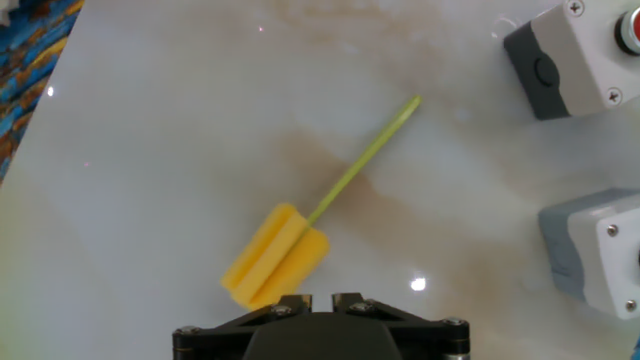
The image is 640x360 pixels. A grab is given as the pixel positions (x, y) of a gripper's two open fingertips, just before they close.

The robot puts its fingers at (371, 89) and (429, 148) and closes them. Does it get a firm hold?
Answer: No

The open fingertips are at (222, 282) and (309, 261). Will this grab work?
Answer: No

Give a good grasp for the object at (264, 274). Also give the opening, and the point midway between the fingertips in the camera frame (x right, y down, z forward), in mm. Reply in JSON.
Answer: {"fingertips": [[253, 218], [329, 259]], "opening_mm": 64, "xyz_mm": [-23, 39, 331]}

